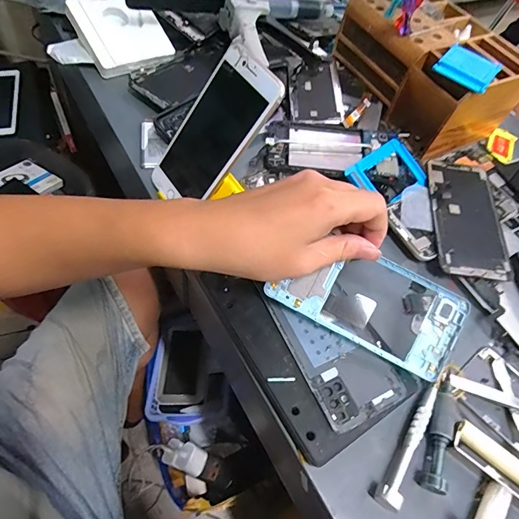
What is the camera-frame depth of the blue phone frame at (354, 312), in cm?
31.1
